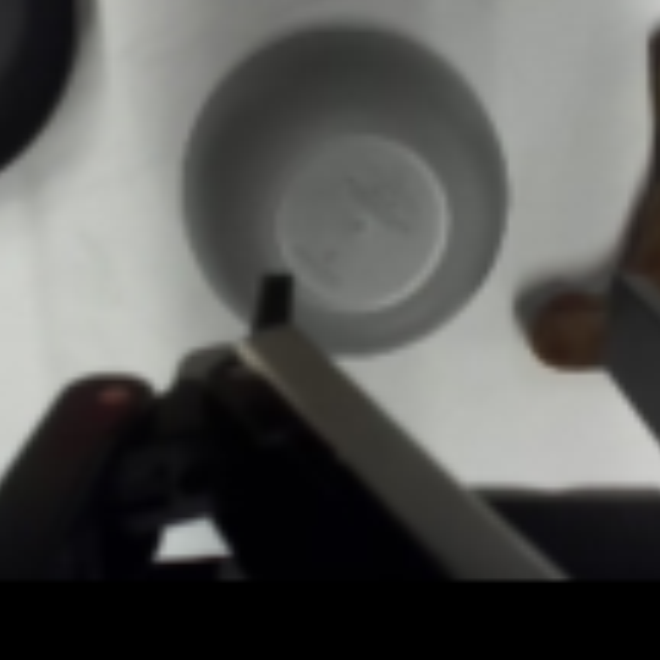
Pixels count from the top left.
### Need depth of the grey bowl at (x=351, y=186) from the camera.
Approx. 33.4 centimetres.

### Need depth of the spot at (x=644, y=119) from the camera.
Approx. 39.7 centimetres.

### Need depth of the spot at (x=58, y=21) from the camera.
Approx. 33.8 centimetres.

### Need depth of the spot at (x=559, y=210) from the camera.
Approx. 41.3 centimetres.

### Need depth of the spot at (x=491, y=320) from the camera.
Approx. 43.4 centimetres.

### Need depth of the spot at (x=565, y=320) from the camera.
Approx. 39.6 centimetres.

